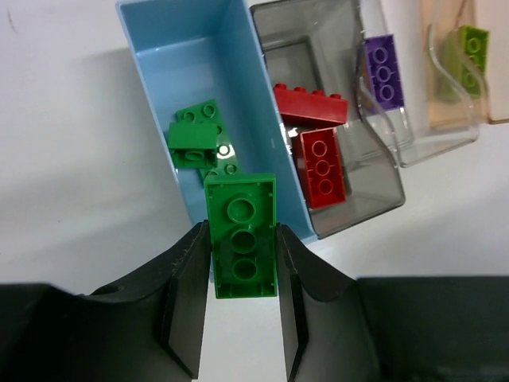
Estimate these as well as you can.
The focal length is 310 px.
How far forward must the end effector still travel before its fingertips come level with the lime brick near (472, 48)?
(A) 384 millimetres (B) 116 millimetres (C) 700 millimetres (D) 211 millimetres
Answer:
(D)
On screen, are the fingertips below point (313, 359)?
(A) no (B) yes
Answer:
(A)
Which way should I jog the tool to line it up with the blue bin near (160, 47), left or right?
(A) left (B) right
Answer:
(A)
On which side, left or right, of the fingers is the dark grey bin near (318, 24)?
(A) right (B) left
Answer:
(A)
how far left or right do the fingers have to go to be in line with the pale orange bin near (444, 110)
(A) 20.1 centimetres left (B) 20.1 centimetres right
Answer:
(B)
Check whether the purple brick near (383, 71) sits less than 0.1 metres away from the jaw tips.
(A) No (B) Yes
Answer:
(A)
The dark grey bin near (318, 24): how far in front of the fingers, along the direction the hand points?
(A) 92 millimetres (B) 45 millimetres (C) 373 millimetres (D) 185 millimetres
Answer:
(D)
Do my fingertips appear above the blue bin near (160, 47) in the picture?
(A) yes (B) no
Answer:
(B)
